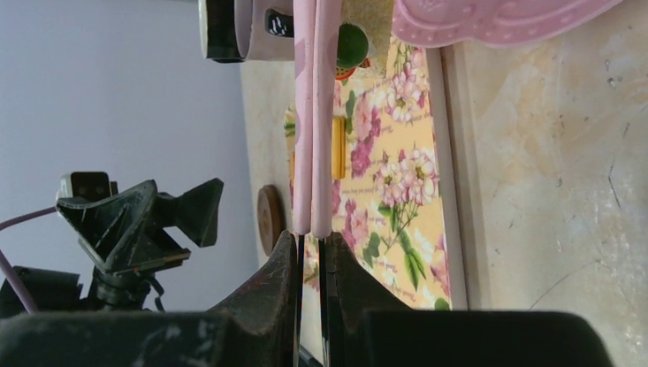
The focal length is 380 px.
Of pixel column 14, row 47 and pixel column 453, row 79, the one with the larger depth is pixel column 14, row 47.
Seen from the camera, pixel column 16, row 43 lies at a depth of 748 mm.
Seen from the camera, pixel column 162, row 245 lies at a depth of 404 mm.
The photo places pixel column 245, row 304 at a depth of 77 mm.
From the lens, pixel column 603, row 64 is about 139 mm away.
